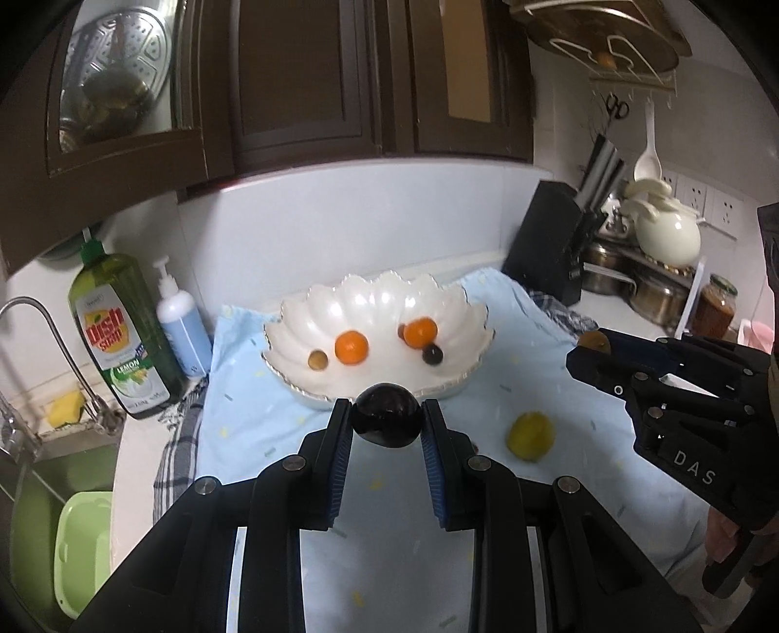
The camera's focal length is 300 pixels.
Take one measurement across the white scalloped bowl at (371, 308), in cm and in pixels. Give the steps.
Real size ≈ 27.1 cm
Opposite edges: (269, 347), (486, 328)
Size in pixels = sqrt((486 - 269)^2 + (347 - 328)^2) = 218 px
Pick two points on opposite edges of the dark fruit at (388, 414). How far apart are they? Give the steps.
Real size ≈ 2.5 cm
Opposite edges: (374, 443), (402, 387)
Size in pixels = sqrt((402 - 374)^2 + (443 - 387)^2) = 63 px
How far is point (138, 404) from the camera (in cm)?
29.7
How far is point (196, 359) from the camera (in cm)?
36.1
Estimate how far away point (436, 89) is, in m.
0.437
